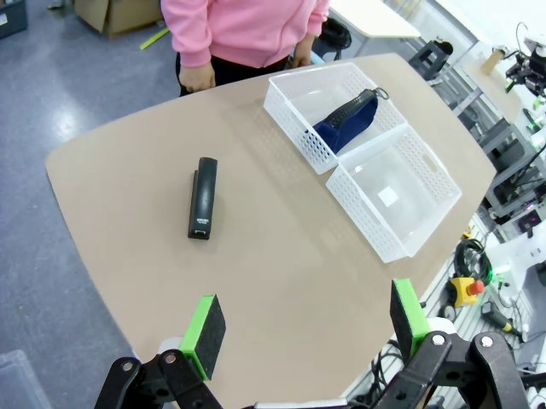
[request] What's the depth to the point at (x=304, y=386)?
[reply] about 408 millimeters
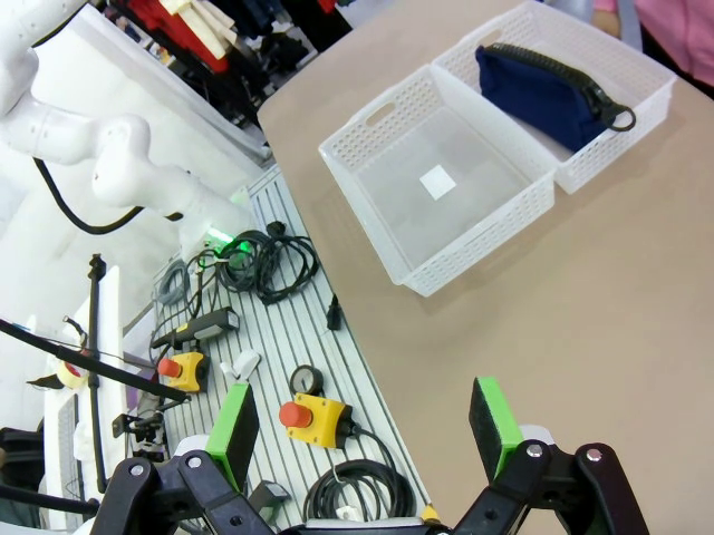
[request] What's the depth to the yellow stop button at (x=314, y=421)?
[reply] about 583 millimeters
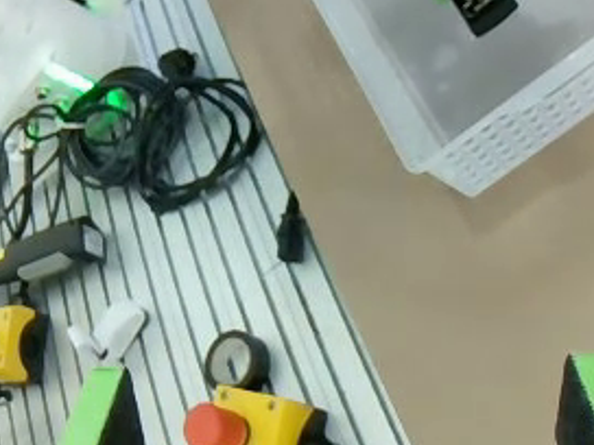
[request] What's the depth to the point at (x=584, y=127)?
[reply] about 451 millimeters
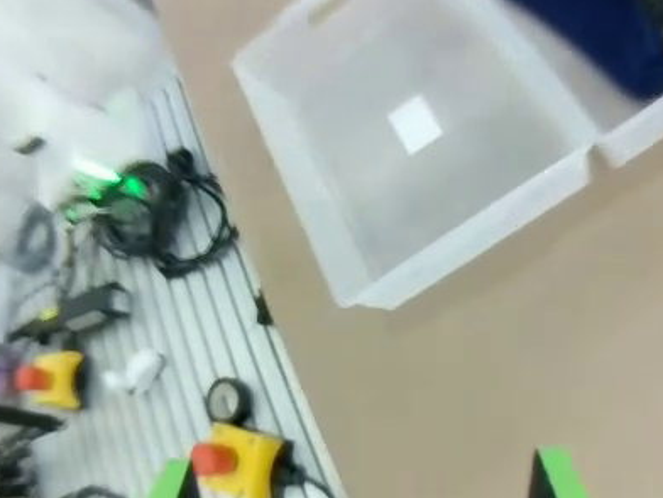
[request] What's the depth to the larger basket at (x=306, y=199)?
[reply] about 504 millimeters
